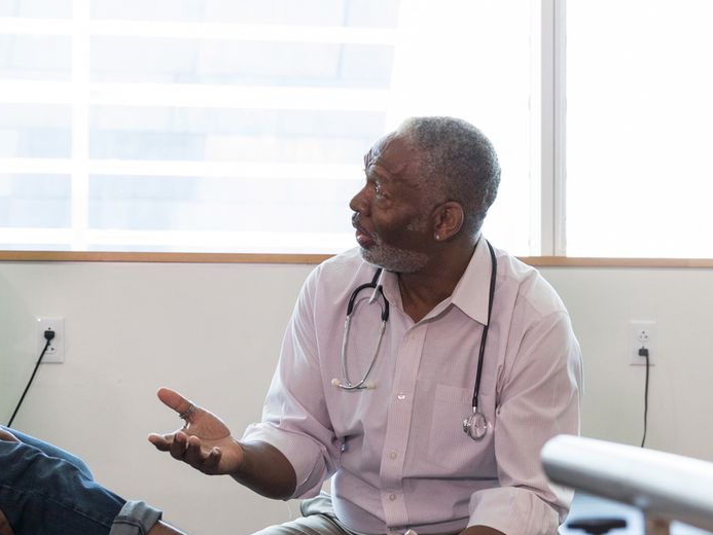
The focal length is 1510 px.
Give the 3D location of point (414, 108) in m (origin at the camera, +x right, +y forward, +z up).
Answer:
(0.14, 3.69, 0.39)

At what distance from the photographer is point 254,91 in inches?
143

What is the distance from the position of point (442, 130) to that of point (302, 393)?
0.51m

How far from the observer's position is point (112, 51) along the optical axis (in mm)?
3601

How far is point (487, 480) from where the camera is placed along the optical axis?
2.48 meters

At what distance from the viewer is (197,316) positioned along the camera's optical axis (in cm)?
338

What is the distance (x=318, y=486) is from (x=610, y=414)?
105 cm

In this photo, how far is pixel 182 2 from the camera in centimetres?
362

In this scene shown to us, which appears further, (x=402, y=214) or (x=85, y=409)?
(x=85, y=409)

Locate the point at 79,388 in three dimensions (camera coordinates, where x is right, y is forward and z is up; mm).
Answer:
(-604, 3359, -265)

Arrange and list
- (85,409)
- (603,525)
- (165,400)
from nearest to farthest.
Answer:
(603,525), (165,400), (85,409)

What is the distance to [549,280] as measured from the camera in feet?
11.5

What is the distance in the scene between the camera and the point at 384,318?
253 cm

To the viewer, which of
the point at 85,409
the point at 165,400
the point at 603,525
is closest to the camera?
the point at 603,525

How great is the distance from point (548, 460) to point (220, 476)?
2338mm

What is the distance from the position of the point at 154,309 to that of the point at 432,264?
1067mm

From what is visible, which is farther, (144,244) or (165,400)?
(144,244)

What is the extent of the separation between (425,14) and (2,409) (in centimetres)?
136

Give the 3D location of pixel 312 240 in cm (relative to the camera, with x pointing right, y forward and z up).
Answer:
(-10, 360, 6)

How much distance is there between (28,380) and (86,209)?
0.46m

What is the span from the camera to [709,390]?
3.48 meters

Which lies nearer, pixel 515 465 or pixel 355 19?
pixel 515 465

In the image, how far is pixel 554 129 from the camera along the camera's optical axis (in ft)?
11.9
